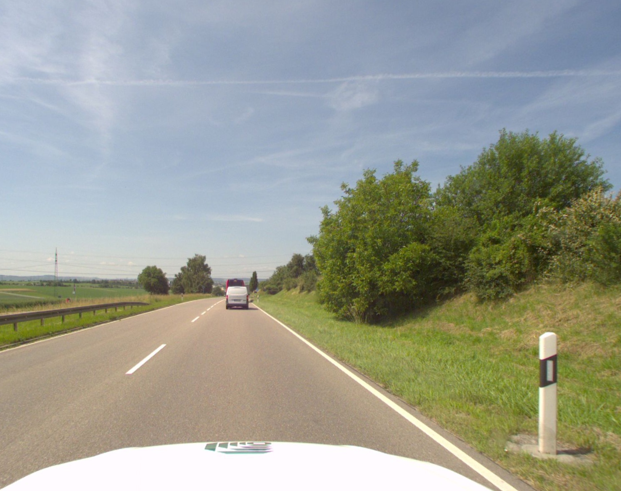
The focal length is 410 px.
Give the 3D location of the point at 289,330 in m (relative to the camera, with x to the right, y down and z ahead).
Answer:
(-0.87, 3.13, 15.04)

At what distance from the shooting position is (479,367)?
7.44 metres

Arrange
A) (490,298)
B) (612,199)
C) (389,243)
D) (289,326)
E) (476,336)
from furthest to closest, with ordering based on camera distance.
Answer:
1. (389,243)
2. (289,326)
3. (490,298)
4. (612,199)
5. (476,336)

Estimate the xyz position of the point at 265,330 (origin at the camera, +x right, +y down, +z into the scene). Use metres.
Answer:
(-1.81, 3.18, 15.26)

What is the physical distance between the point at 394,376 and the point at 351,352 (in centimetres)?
283

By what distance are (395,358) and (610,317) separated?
5449 mm

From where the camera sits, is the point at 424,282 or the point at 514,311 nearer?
the point at 514,311

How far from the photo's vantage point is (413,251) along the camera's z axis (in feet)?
59.4

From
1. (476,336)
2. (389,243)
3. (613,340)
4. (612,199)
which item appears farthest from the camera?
(389,243)

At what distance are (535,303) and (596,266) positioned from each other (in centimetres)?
163

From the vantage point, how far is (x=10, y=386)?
18.5 feet

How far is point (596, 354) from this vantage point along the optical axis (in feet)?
29.7

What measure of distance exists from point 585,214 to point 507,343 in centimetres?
507

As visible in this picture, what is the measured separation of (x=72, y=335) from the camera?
12404mm

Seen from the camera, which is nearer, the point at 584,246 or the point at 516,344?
the point at 516,344

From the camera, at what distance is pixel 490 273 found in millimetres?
14888

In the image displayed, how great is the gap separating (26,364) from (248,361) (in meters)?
4.75

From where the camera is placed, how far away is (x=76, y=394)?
528 cm

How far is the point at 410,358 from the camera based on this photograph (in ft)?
26.3

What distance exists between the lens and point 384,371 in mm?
7008

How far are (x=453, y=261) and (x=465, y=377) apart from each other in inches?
465

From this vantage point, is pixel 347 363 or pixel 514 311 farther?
pixel 514 311

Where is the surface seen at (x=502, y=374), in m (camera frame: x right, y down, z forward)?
(3.15, 2.19, 7.49)
